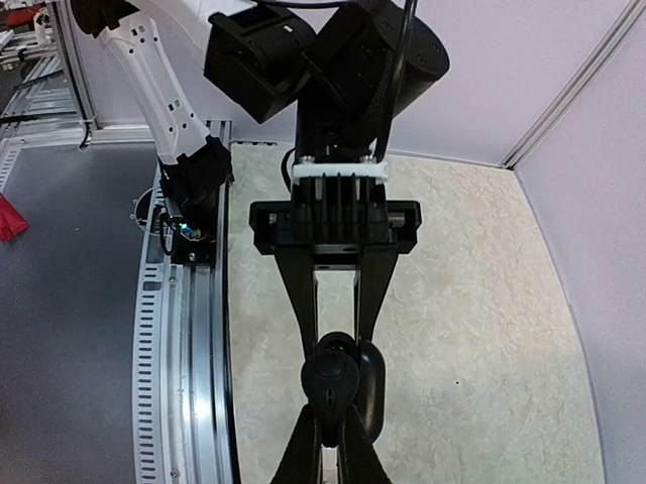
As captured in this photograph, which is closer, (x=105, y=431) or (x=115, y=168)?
(x=105, y=431)

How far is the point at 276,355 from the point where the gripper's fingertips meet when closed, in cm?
38.5

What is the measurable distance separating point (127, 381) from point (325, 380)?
426mm

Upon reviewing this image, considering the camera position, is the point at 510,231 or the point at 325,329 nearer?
the point at 325,329

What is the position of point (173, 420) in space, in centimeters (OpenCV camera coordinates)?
(-19.7, 23.4, 37.6)

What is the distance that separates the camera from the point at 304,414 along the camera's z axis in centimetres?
8.3

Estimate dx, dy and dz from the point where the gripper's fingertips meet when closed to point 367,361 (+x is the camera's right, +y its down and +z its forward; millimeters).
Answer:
(21, 8, 73)

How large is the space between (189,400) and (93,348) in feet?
0.52

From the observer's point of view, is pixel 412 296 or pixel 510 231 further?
pixel 510 231

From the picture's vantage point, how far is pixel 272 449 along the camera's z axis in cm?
39.0

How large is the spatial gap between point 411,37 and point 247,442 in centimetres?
46.2

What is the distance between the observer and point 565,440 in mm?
471

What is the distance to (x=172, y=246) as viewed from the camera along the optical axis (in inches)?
19.10

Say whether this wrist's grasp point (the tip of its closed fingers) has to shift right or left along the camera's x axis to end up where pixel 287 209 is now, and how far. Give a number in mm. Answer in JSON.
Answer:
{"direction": "left", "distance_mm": 22}

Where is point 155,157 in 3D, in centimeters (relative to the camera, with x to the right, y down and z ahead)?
(-30.9, -15.2, 56.8)

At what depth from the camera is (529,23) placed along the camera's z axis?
0.47 m

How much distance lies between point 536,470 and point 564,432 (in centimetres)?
10.5

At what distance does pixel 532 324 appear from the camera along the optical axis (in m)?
0.58

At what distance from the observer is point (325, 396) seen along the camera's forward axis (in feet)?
0.27

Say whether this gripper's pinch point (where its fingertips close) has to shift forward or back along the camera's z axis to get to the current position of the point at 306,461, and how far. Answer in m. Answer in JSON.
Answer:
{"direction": "back", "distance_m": 0.030}

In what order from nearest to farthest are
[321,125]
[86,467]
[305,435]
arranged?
1. [305,435]
2. [321,125]
3. [86,467]

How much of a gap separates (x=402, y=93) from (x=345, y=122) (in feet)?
0.15

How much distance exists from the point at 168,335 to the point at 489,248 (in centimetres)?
60.3

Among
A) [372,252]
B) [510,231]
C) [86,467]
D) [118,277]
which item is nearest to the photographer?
[372,252]

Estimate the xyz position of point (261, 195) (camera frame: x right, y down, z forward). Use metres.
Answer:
(-0.107, -0.078, 0.582)

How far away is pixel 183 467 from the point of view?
0.35m

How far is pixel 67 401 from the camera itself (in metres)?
0.34
